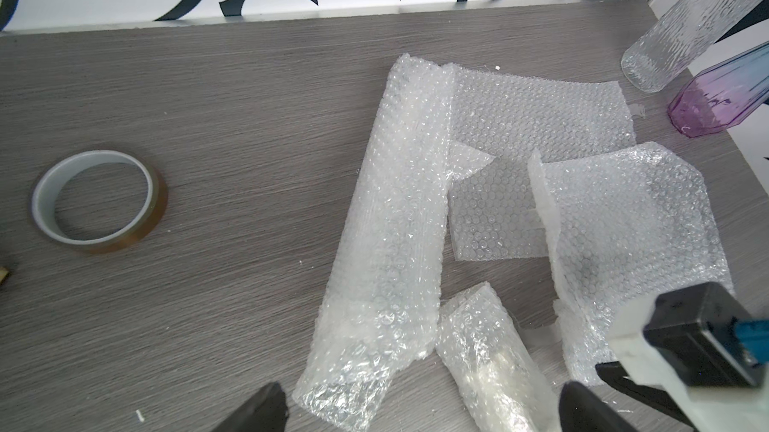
- nearest to the jaws — the bubble wrap sheet at (511, 400) or the brown tape roll at (143, 220)?
= bubble wrap sheet
